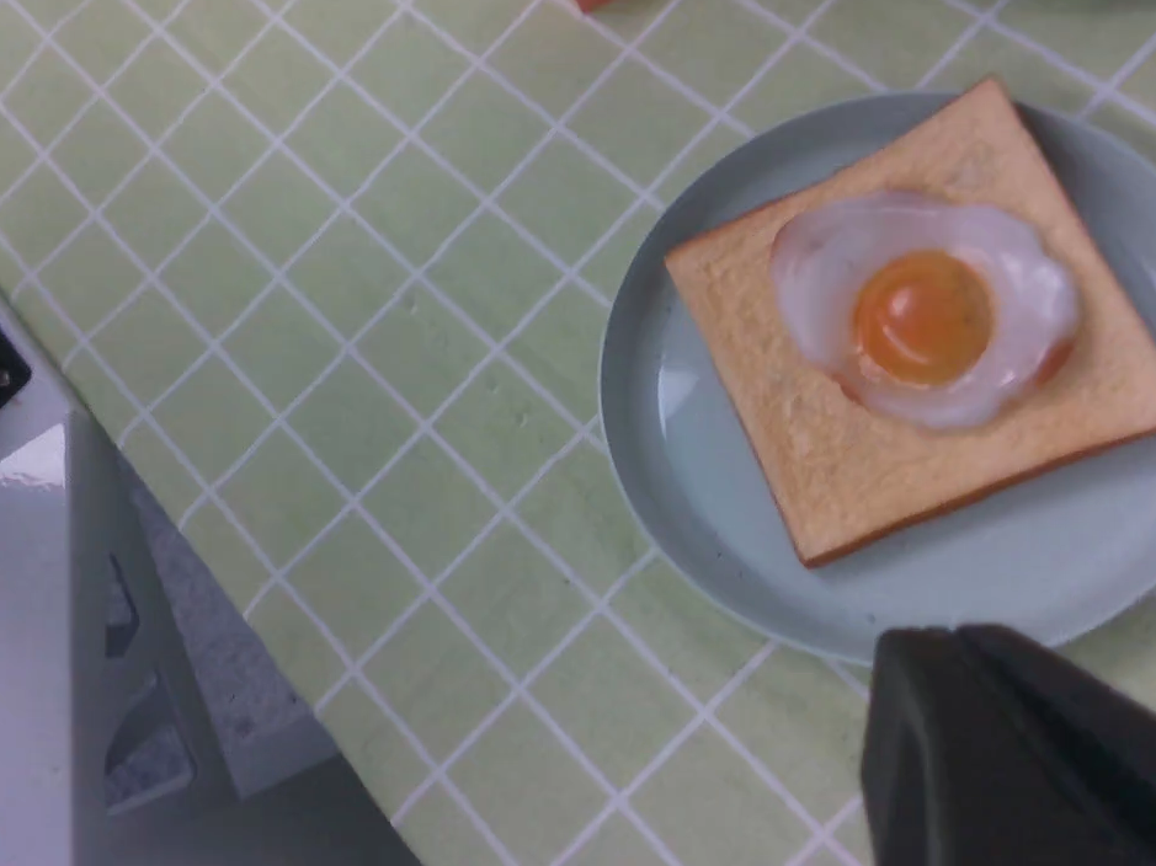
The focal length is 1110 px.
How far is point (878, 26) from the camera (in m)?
0.396
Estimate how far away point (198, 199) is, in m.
0.484
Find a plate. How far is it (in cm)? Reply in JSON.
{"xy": [738, 522], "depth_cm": 36.5}
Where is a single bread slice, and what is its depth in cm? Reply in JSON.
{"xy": [799, 437], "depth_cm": 34.7}
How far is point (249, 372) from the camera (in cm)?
45.0
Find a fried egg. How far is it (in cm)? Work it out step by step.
Location: (922, 314)
Edges: (902, 417), (940, 201)
Apparent size = √((940 − 902)² + (417 − 201)²) = 219 px
Actual size ≈ 6.5 cm
Distance from the camera = focal length × actual size / apparent size = 1110 × 6.5 / 219 = 32.9 cm
